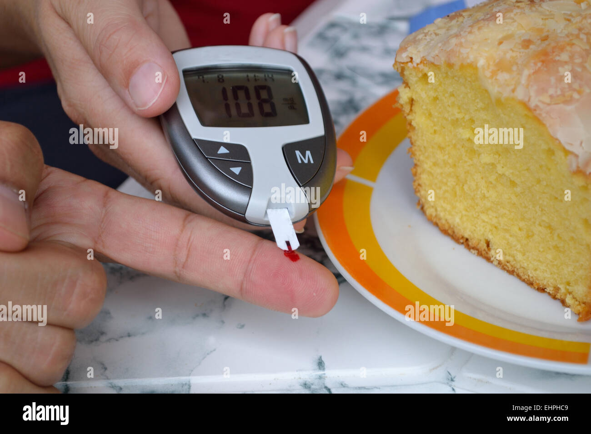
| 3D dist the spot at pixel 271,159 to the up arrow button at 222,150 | 17 millimetres |
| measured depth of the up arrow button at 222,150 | 286 millimetres |
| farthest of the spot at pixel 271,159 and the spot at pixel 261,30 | the spot at pixel 261,30 |
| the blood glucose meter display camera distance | 304 millimetres |
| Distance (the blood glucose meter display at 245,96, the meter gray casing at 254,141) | 24 millimetres |
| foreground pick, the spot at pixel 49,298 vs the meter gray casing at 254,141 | the spot at pixel 49,298 |
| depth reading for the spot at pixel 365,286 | 282 millimetres |
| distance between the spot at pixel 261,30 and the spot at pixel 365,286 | 161 millimetres |
